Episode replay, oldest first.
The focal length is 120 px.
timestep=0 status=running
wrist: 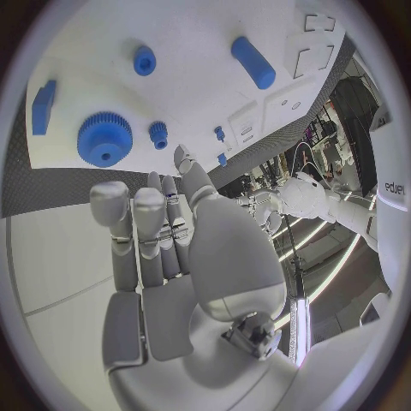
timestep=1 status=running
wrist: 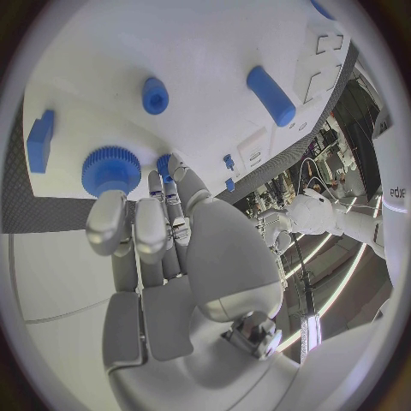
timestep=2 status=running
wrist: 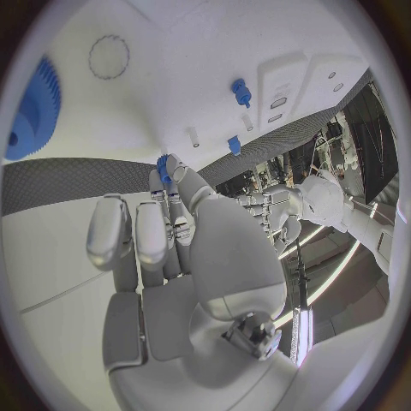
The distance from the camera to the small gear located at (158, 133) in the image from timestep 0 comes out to 12cm.
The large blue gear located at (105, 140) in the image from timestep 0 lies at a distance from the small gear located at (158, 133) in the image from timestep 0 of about 6cm.
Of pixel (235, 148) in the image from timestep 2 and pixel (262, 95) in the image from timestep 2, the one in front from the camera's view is pixel (262, 95) in the image from timestep 2.
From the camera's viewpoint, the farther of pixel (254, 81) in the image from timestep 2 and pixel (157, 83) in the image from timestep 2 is pixel (254, 81) in the image from timestep 2.
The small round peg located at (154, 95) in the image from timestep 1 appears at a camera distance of 4cm.
